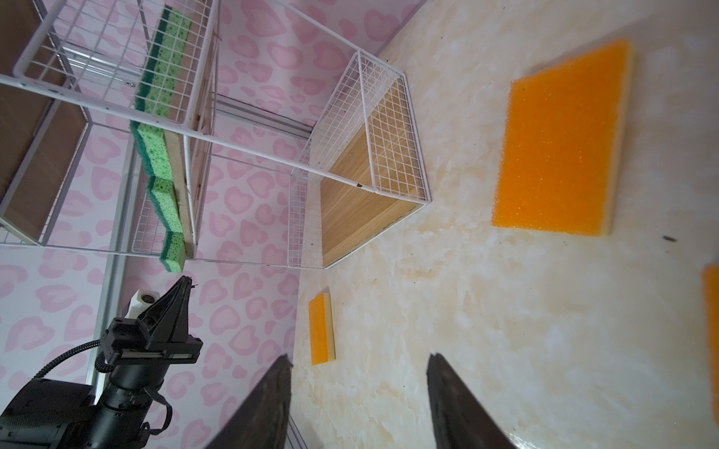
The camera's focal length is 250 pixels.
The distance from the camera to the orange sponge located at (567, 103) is 6.8 inches.
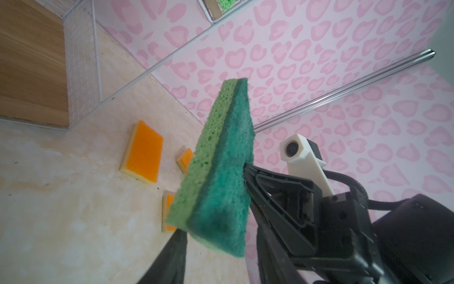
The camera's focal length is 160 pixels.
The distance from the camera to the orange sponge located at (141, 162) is 12.1 inches.
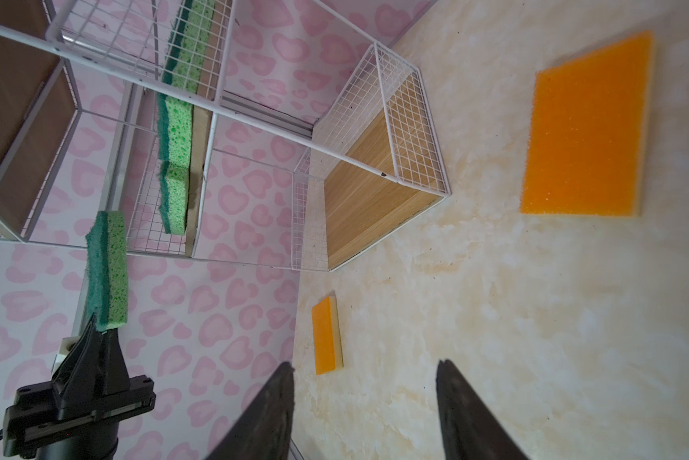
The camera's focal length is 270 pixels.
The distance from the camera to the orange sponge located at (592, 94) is 7.6 inches.
